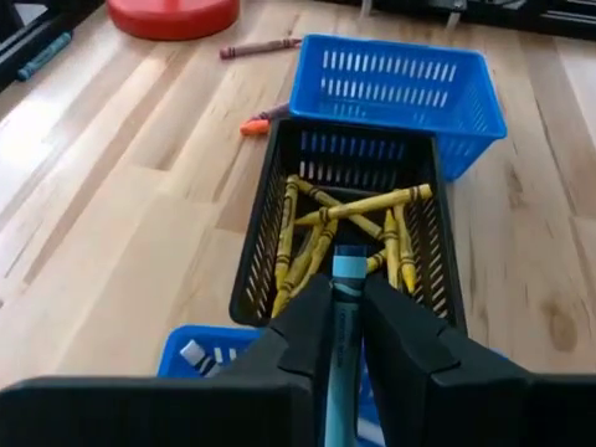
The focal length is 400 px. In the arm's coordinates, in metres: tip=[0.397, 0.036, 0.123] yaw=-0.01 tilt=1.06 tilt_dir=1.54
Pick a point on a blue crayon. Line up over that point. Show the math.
Blue crayon: pixel (343, 328)
Spot straight below the gripper: (348, 296)
Gap right in the picture ~ -0.004 m
Gap up in the picture ~ -0.014 m
Picture right, in the arm's axes = (cos(yaw), sin(yaw)) = (cos(-0.01), sin(-0.01)) = (1.000, -0.010)
Picture up, in the arm's axes = (-sin(yaw), cos(yaw)) = (0.010, 1.000)
Move = gap right * picture right + gap up * picture up = -0.004 * (1.000, -0.010) + (-0.014) * (0.010, 1.000) = (-0.004, -0.014) m
Target = tip + move = (0.397, 0.036) + (-0.004, -0.014) = (0.393, 0.022) m
Length of the move = sqrt((-0.004)**2 + (-0.014)**2) = 0.015 m
Lined up before the move (within 0.02 m)? 0.015 < 0.02, so yes
